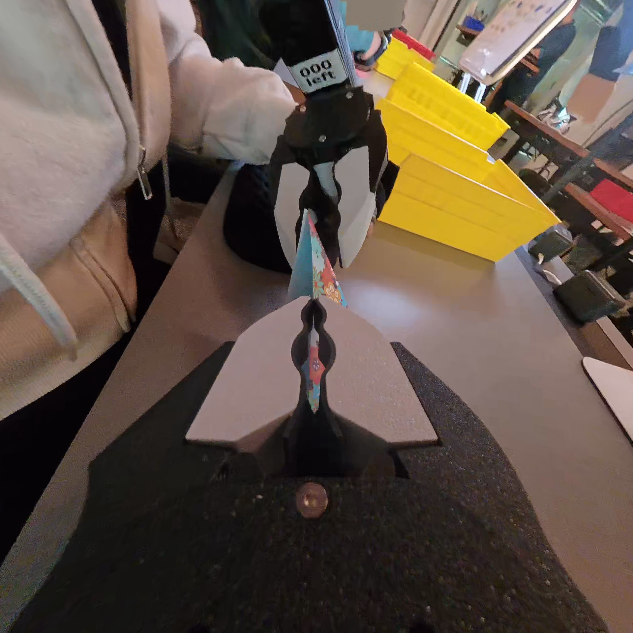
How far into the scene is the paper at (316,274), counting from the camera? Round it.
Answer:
6in.
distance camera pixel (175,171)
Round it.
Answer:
14in.
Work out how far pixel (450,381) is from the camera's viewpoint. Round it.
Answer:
11in.
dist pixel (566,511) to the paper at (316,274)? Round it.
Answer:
12in.
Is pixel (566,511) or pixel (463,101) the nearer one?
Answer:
Pixel (566,511).
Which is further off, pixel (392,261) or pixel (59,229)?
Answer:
Pixel (392,261).
